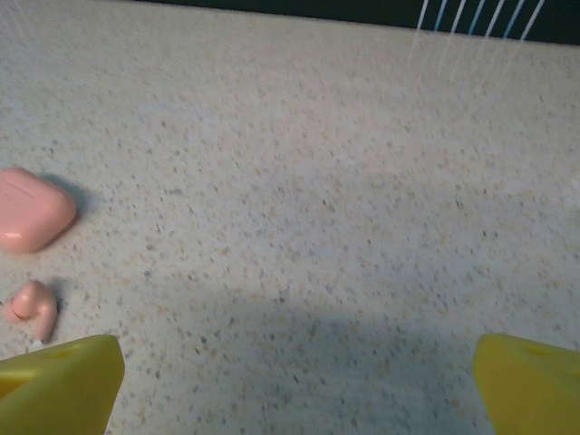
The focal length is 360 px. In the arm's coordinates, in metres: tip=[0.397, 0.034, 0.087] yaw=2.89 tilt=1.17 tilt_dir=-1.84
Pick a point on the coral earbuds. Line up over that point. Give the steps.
Coral earbuds: pixel (34, 308)
Where the gripper would land: (288, 418)
Error right in the picture ≈ -0.123 m
Error up in the picture ≈ 0.044 m
Picture right, in the arm's axes = (cos(yaw), sin(yaw)) = (cos(2.89), sin(2.89)) = (-0.969, 0.249)
Picture up, in the arm's axes = (-sin(yaw), cos(yaw)) = (-0.249, -0.969)
Move = error right · picture right + error up · picture up = -0.123 · (-0.969, 0.249) + 0.044 · (-0.249, -0.969) = (0.108, -0.073) m
Goal = tip + move = (0.397, 0.034) + (0.108, -0.073) = (0.505, -0.039) m
Distance to move = √(0.108² + (-0.073)²) = 0.130 m
Lined up to begin with (within 0.02 m)? 0.130 ≥ 0.02, so no
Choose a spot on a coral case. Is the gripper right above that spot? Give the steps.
Coral case: pixel (32, 208)
Where the gripper would land: (288, 418)
Error right in the picture ≈ -0.143 m
Error up in the picture ≈ 0.097 m
Picture right, in the arm's axes = (cos(yaw), sin(yaw)) = (cos(2.89), sin(2.89)) = (-0.969, 0.249)
Picture up, in the arm's axes = (-sin(yaw), cos(yaw)) = (-0.249, -0.969)
Move = error right · picture right + error up · picture up = -0.143 · (-0.969, 0.249) + 0.097 · (-0.249, -0.969) = (0.114, -0.130) m
Goal = tip + move = (0.397, 0.034) + (0.114, -0.130) = (0.511, -0.096) m
Distance to move = √(0.114² + (-0.130)²) = 0.173 m
Lined up (within 0.02 m)? 0.173 ≥ 0.02, so no
